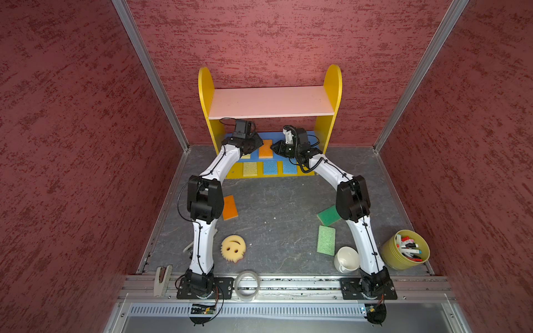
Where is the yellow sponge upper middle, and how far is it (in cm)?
(249, 169), 110.2 cm
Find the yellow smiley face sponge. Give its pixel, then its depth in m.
(234, 244), 0.827 m
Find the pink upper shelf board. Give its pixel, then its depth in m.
(281, 101), 0.832 m
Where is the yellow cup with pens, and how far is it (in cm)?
(406, 249), 76.7 cm
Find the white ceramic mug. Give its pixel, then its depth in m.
(347, 259), 0.819 m
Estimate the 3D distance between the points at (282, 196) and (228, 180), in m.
0.302
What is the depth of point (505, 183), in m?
0.584
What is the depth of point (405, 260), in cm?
69.0
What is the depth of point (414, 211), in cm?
96.0
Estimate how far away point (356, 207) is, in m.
0.630
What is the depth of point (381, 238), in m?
0.898
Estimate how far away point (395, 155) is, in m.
1.111
